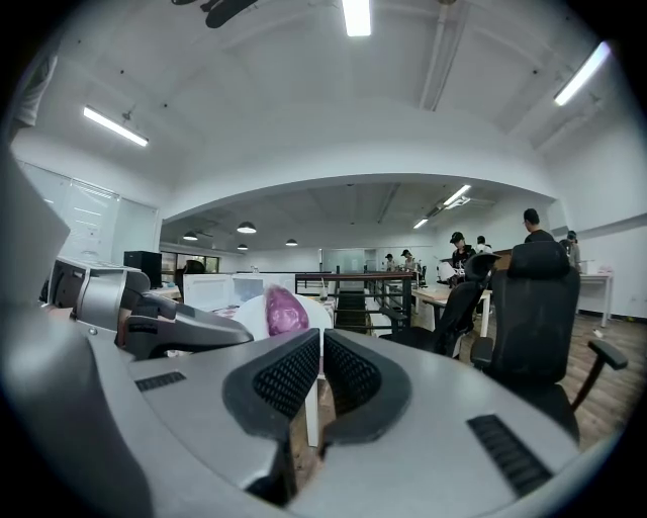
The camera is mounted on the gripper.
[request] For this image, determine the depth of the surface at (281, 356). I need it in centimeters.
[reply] It's about 6.8 cm away.
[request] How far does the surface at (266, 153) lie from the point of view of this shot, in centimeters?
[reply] Somewhere near 193.7 cm.
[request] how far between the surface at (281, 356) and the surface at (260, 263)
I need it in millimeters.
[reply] That's roughly 6508 mm.
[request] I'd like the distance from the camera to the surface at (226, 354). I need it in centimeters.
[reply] Somewhere near 6.3 cm.
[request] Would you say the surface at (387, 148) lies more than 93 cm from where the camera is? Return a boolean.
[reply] True
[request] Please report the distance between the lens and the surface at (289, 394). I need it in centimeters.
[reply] I'd estimate 6.8 cm.
